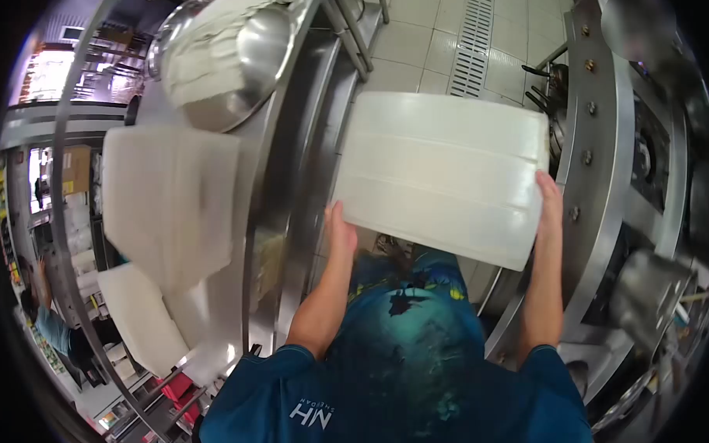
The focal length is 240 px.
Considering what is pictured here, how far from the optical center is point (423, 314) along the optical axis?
1.180 ft

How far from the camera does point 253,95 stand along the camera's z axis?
0.442m

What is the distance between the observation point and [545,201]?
34.6 cm

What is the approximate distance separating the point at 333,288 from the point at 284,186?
46.3 cm

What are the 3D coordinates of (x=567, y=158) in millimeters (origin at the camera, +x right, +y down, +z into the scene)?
(709, -205, 542)

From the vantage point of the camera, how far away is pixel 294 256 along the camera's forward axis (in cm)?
113.7

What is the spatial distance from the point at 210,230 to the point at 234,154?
0.569 feet

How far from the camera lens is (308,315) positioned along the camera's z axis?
1.369ft

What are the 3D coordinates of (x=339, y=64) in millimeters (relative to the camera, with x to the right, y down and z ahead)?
(-76, -730, 947)

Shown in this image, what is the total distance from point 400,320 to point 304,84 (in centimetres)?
75.7

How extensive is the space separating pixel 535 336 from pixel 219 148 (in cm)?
68.1

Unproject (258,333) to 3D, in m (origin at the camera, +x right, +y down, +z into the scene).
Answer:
(-0.456, 0.529, 0.977)

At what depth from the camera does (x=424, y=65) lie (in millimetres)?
1080

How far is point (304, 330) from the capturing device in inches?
15.65

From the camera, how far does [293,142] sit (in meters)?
0.758

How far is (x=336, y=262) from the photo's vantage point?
486 mm

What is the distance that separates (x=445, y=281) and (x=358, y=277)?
0.817 ft
